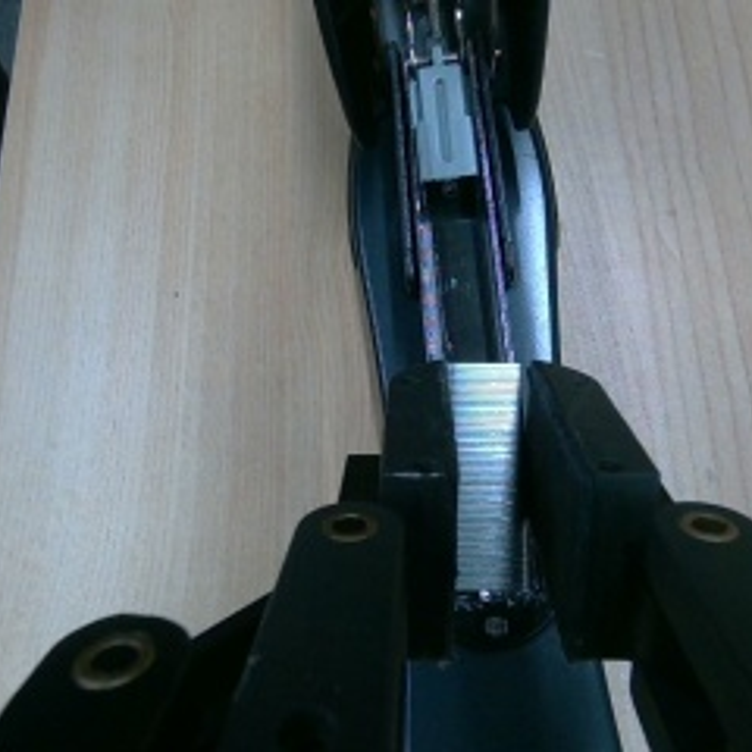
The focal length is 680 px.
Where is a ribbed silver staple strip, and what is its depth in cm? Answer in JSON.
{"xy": [480, 383], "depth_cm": 10.4}
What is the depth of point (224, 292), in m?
0.186
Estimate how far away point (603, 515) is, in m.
0.074
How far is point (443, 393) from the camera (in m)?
0.095
